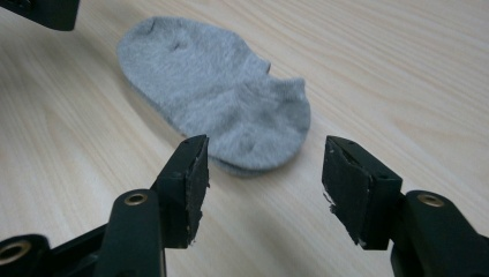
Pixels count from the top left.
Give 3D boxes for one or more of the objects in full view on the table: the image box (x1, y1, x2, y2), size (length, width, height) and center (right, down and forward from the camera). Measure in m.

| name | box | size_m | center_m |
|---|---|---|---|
| gray sock | [118, 17, 310, 175] | [0.159, 0.081, 0.019] | [-0.026, -0.041, 0.183] |

